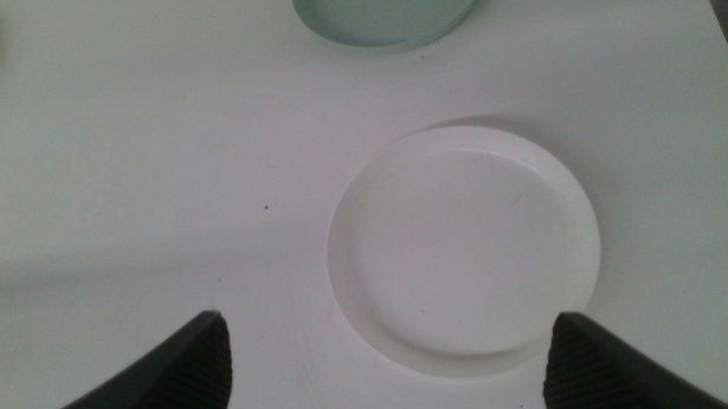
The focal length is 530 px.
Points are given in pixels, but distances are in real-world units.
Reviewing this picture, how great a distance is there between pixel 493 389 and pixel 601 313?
3.46 inches

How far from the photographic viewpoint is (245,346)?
0.400 m

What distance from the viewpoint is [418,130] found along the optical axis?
442 millimetres

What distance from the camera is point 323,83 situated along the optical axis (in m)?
0.482

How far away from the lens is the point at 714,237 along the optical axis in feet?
1.187

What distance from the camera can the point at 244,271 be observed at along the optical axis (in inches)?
16.69

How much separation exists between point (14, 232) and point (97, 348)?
15.2cm

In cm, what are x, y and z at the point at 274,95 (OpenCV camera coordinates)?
(-8.2, -10.0, 48.8)

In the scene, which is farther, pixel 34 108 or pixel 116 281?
pixel 34 108

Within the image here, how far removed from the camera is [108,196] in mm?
476

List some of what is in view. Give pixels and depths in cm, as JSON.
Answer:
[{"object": "white bowl", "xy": [465, 244], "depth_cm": 39.3}, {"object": "green bowl", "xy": [384, 15], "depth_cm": 49.8}]

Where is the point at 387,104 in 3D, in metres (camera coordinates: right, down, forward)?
(0.020, -0.085, 0.458)

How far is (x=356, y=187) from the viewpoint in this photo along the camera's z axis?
42.4 centimetres

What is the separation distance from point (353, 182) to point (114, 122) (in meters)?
0.254

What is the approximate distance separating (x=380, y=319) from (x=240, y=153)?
0.195 meters

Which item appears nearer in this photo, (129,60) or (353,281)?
(353,281)

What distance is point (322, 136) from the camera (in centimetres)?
45.9

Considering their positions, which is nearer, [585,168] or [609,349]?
[609,349]
